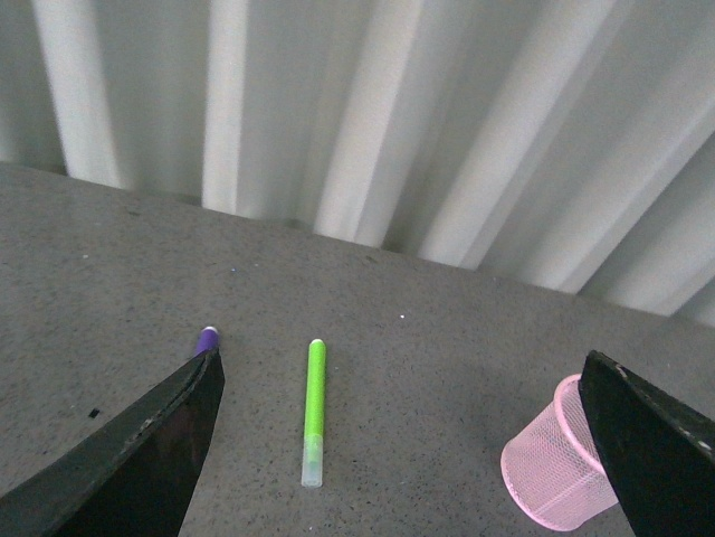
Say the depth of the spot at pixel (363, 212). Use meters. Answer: 0.538 m
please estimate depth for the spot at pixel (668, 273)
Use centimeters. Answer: 60.9 cm
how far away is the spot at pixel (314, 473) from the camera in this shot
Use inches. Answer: 13.0 in
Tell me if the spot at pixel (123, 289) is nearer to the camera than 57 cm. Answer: Yep
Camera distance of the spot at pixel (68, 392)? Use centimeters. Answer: 33.5 cm
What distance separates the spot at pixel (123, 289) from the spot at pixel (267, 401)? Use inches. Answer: 7.1 in
